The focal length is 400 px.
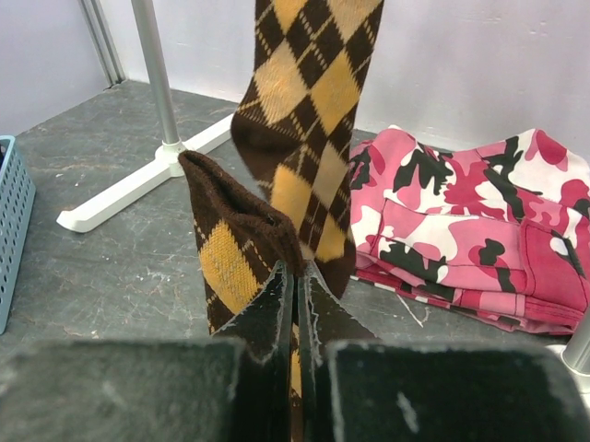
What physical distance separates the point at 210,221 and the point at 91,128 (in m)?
0.684

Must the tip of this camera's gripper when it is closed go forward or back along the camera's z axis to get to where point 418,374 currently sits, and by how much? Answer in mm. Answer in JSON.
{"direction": "back", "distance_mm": 118}

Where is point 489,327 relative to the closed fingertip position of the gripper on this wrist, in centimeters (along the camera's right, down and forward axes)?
(18.8, 8.6, 23.3)

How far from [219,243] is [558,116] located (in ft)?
1.879

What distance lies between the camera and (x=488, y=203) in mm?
464

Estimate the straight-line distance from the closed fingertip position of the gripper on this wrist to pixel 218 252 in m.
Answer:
0.035

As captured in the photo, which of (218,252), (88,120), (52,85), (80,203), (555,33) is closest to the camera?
(218,252)

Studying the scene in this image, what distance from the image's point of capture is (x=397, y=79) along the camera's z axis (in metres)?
0.625

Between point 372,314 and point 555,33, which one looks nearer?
point 372,314

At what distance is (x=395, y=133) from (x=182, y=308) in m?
0.350

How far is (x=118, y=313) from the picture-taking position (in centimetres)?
41.8

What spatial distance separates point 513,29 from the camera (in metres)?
0.512

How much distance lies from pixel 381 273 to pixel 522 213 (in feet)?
0.611

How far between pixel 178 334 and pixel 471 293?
28.9 centimetres

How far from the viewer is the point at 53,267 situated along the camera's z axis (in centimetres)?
47.1

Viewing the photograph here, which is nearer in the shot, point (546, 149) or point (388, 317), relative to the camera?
point (388, 317)

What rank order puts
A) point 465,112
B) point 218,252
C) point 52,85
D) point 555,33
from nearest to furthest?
point 218,252, point 555,33, point 465,112, point 52,85

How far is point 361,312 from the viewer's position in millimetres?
403

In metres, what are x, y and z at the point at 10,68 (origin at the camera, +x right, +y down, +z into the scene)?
(-0.535, -0.287, 0.753)

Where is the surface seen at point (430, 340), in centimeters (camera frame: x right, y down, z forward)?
(12.9, 11.4, 37.7)

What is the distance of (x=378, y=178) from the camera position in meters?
0.492

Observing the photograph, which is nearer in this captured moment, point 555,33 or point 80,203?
point 555,33

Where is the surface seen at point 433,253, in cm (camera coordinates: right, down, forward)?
(14.6, 3.5, 41.7)

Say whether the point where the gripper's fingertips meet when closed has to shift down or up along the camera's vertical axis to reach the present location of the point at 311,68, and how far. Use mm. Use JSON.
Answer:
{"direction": "up", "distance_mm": 78}

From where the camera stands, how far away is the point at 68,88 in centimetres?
86.2

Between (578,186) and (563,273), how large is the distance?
0.158 metres

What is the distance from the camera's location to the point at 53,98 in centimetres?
84.2
